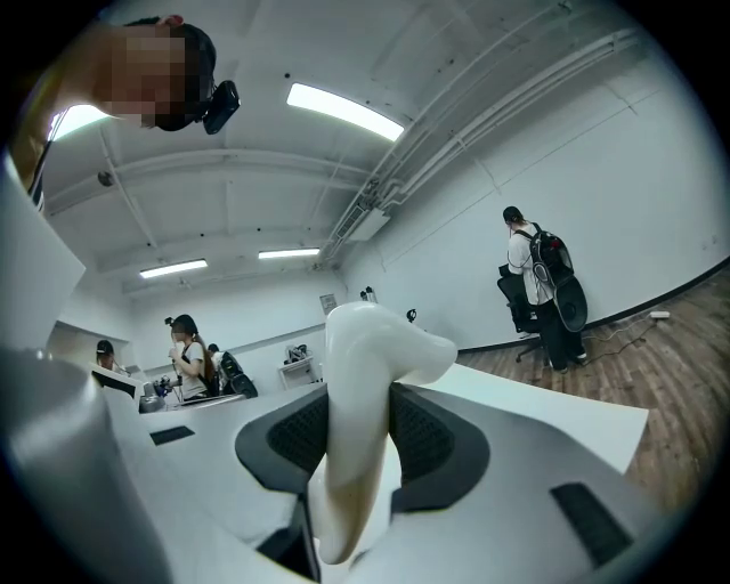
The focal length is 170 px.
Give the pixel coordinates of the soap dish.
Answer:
[368,375]

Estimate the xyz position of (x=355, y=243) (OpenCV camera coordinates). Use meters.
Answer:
(-0.260, -1.442, 4.619)

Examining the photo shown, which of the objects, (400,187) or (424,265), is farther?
(424,265)

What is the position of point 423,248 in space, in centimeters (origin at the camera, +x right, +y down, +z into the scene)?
(110.5, -89.3, 305.9)

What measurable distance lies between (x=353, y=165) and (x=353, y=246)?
7.756ft

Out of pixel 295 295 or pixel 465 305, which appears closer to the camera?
pixel 465 305

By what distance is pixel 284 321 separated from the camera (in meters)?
4.090

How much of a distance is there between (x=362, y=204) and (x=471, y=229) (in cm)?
190.1

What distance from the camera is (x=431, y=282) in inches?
119.87

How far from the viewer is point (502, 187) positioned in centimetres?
178.9

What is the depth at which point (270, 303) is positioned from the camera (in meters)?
4.017

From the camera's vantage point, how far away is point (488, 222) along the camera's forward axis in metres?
2.080

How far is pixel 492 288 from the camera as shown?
7.280ft

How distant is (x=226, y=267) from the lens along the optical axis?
11.094 feet

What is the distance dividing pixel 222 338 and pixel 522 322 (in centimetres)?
533.7

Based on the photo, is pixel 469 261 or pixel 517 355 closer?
pixel 517 355

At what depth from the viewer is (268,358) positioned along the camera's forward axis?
3.598 m

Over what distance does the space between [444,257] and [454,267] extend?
0.256 metres
